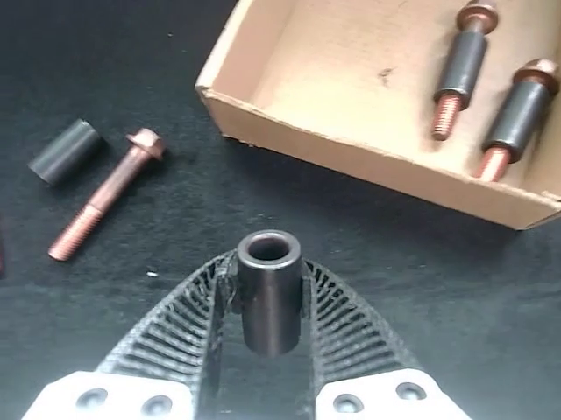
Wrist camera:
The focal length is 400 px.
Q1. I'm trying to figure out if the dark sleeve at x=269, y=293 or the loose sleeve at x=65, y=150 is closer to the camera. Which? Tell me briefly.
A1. The dark sleeve is closer to the camera.

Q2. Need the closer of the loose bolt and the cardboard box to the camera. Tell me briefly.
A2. The cardboard box, it seems.

